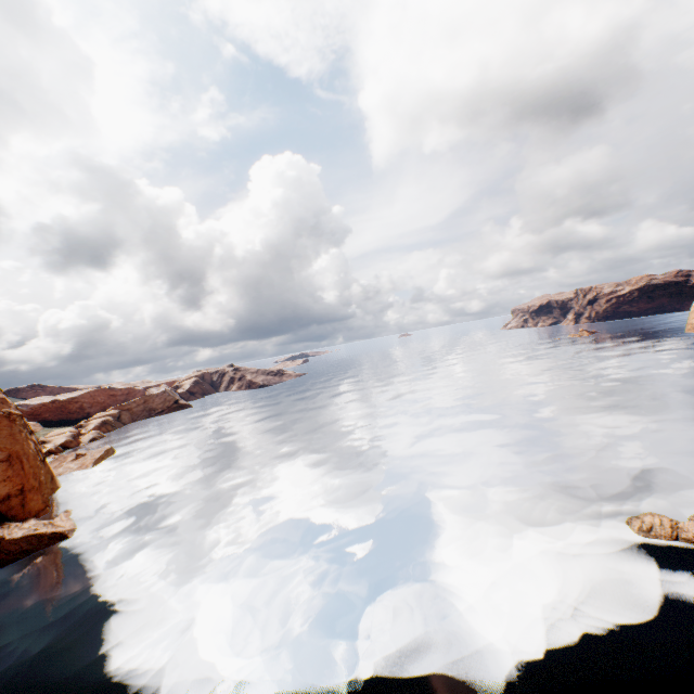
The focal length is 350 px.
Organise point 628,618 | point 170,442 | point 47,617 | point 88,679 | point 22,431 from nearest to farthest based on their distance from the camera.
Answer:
point 628,618 < point 88,679 < point 47,617 < point 22,431 < point 170,442

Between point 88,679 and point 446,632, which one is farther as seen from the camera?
point 88,679

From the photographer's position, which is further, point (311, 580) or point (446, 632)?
point (311, 580)

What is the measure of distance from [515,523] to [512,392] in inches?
1492

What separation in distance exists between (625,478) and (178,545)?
35093 mm

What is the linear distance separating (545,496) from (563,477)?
344 centimetres

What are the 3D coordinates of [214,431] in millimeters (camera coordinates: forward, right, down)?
(70188, -26869, 16999)

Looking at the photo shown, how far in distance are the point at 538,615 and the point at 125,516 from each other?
37939 mm

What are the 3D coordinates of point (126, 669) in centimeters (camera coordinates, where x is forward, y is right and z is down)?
(1733, -1102, 1611)

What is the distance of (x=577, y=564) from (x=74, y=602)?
31715mm

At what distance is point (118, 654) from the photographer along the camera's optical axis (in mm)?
18375

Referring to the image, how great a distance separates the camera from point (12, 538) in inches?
1225

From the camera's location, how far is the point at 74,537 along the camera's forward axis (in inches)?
1316

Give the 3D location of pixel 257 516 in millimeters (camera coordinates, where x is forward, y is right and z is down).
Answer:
(30719, -7920, 15023)

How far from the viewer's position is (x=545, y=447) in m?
33.9

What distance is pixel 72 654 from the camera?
19.0 meters

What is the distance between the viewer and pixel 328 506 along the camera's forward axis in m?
30.0

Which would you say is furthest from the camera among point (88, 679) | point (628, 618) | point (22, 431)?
point (22, 431)

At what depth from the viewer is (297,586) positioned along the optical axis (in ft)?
69.0

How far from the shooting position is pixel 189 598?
854 inches

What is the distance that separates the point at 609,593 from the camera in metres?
16.5

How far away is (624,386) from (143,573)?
59695 mm
